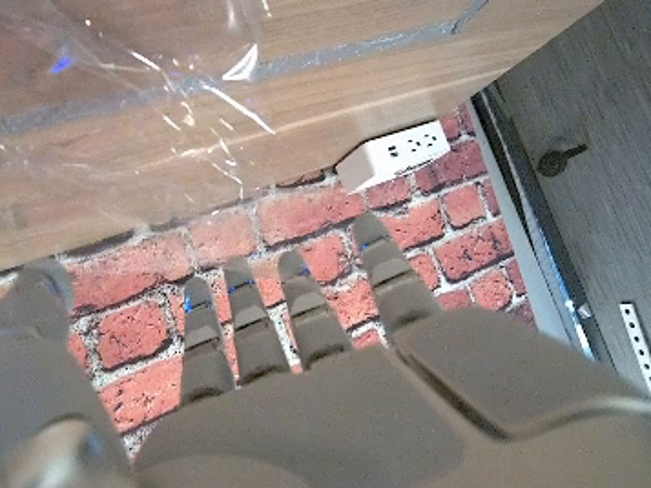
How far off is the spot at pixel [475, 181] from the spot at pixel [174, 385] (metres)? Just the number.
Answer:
0.596
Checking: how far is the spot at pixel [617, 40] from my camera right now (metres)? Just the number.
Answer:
1.544
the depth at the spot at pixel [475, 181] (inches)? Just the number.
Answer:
31.2
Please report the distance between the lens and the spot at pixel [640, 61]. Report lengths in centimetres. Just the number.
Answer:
151.7
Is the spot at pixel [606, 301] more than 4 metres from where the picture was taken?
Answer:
no
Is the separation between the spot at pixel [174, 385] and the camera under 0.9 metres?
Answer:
yes
